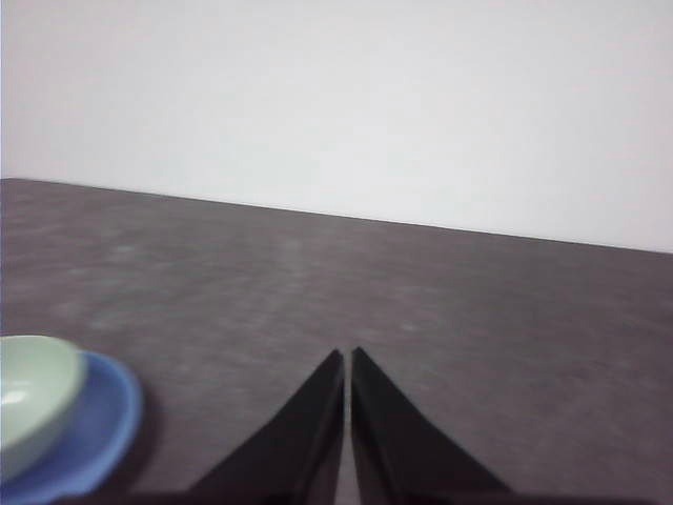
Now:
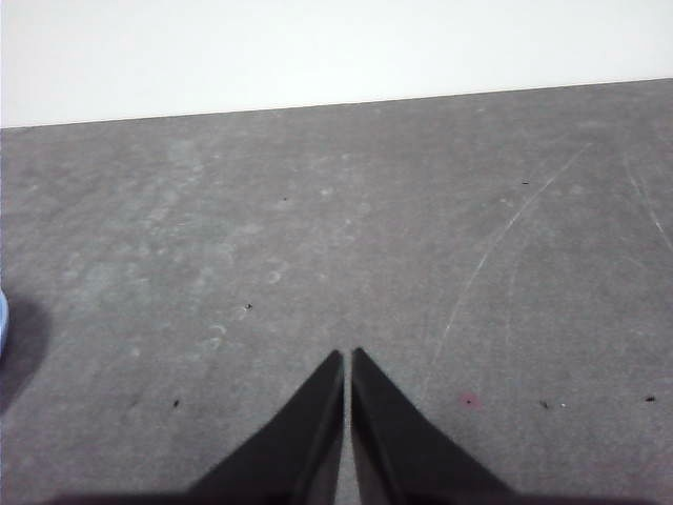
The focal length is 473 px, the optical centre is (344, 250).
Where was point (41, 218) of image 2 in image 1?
[166, 301]
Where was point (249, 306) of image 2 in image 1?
hidden
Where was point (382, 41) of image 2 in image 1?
[485, 182]
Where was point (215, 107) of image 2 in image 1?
[322, 209]
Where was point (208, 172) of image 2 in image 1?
[309, 281]
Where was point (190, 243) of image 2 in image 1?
[287, 360]
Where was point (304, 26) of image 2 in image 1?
[416, 158]
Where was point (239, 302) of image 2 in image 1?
hidden
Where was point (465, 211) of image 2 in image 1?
[542, 386]
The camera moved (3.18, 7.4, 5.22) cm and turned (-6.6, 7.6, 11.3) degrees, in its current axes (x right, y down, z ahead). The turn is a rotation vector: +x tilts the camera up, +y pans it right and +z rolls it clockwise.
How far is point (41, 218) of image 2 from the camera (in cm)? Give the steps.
In image 1: (166, 301)
Lens distortion: small
With the camera's turn undone = (166, 301) rotated by (6.6, -7.6, -11.3) degrees = (102, 290)
Parallax in y = 290 − 218 = 72 px
Pixels from centre = 290 − 250 = 40 px
Depth = (focal length × move down − pixels from centre × move ahead) / parallax = (473 × 7.4 − 40 × 5.22) / 72 = (3500.2 − 208.8) / 72 = 3291.4 / 72 = 45.7 cm
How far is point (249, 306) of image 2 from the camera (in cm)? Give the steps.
In image 1: hidden, so can't triangulate
Depth by eye ≈ 32.7 cm
